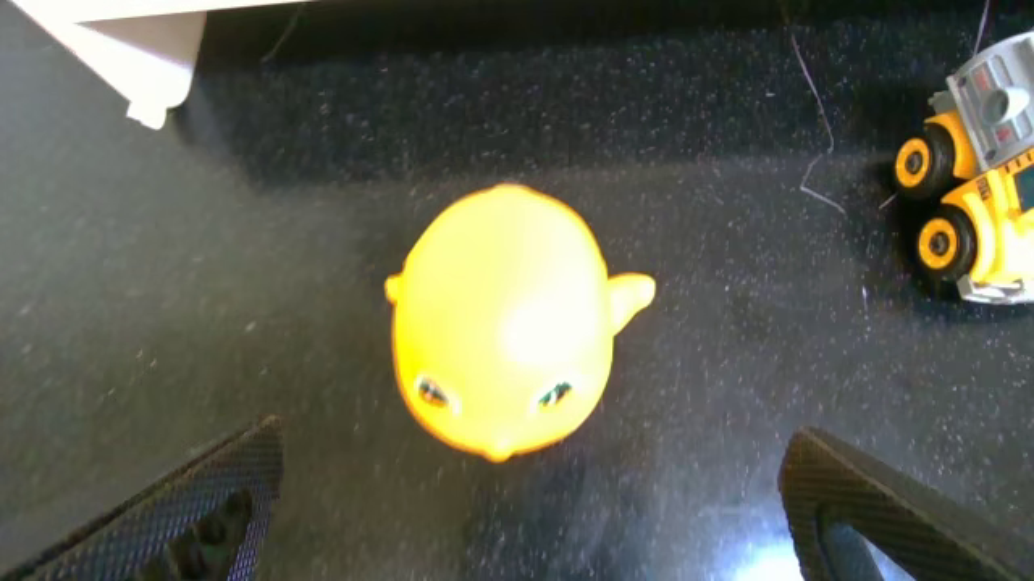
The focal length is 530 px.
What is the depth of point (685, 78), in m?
0.30
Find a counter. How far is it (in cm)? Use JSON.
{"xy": [194, 291], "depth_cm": 28.1}
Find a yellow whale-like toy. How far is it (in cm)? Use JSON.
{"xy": [504, 323], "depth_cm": 12.0}
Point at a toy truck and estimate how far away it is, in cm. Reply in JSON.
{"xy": [978, 178], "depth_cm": 21.8}
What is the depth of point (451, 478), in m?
0.24
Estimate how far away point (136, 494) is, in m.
0.07
